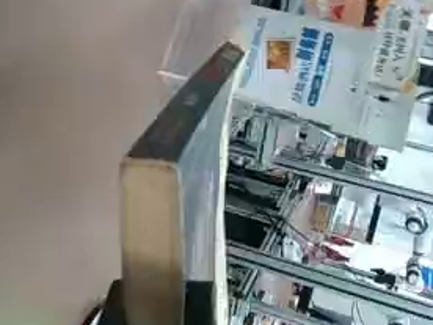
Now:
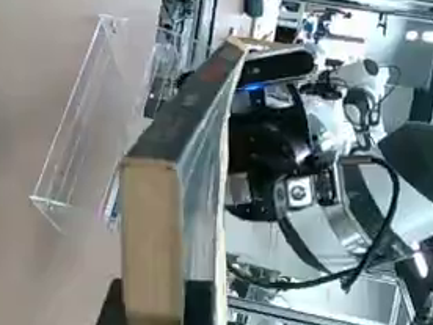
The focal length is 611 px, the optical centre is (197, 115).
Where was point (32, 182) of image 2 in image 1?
[159, 60]
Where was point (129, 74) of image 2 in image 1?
out of view
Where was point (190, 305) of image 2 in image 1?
on the gripper
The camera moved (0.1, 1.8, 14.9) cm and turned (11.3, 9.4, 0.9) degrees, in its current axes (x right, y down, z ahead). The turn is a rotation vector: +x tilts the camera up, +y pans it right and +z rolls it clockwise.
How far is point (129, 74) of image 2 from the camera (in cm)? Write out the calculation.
Match in image 1: out of view, so can't triangulate
Depth: about 116.2 cm
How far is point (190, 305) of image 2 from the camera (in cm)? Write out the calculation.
Match in image 1: it moves with the camera, so can't triangulate
Depth: about 13.4 cm
